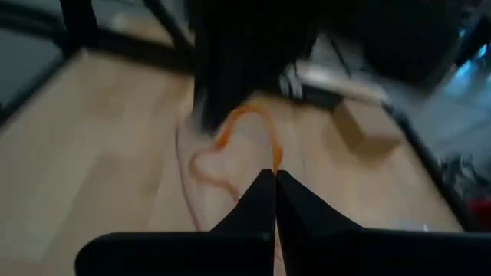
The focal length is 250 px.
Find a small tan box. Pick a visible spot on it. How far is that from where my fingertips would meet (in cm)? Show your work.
Where the fingertips would meet: at (272, 181), depth ≈ 10.9 cm
Small tan box: at (370, 133), depth ≈ 46.6 cm
Ahead = object depth - fingertip depth = 46.6 - 10.9 = 35.7 cm
Right of the fingertips ≈ 22.1 cm
Down from the fingertips ≈ -3.0 cm
Straight-line distance = sqrt(ahead^2 + right^2 + down^2) = sqrt(35.7^2 + 22.1^2 + (-3.0)^2) = 42.1 cm
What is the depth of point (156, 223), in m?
0.29
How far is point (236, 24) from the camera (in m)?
0.11
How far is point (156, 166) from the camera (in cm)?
33.9
